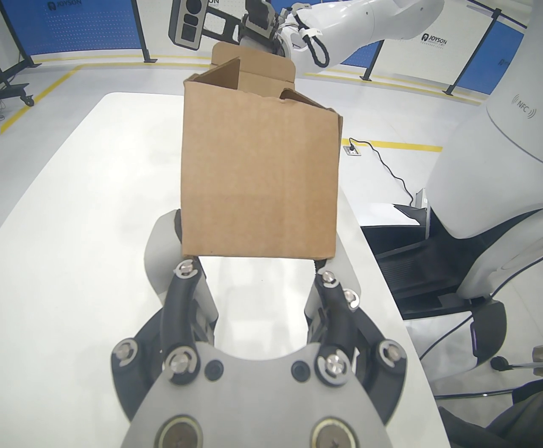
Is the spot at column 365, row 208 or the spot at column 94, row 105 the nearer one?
spot at column 365, row 208
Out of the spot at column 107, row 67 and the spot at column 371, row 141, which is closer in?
spot at column 371, row 141
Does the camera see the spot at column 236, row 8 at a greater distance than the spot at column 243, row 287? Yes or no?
Yes
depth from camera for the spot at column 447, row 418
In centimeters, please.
33
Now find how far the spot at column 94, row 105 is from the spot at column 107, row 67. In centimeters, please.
103
